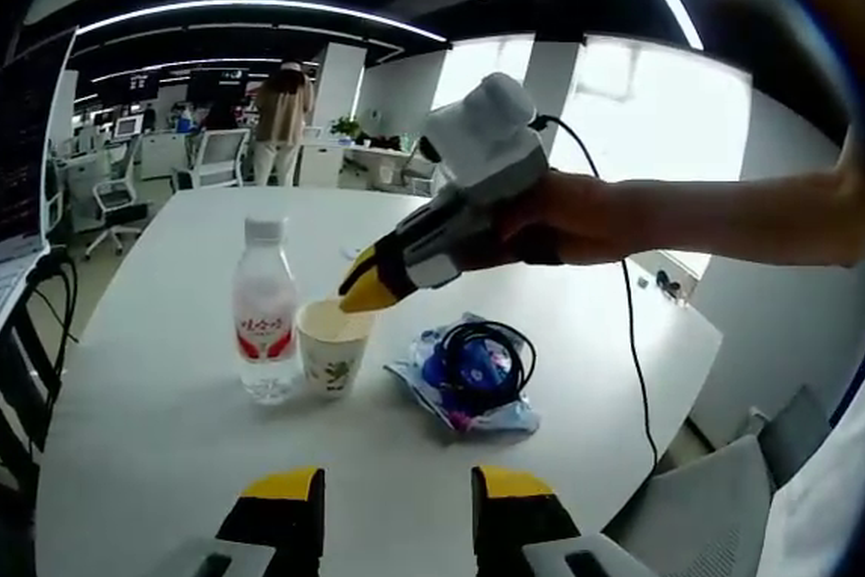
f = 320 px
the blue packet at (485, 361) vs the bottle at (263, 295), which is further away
the blue packet
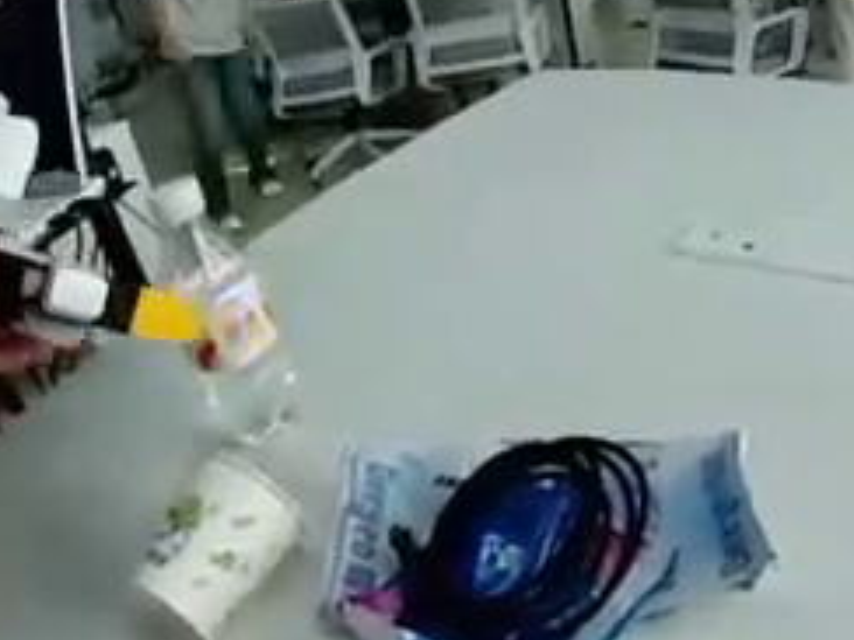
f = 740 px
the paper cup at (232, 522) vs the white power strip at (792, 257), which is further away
the white power strip
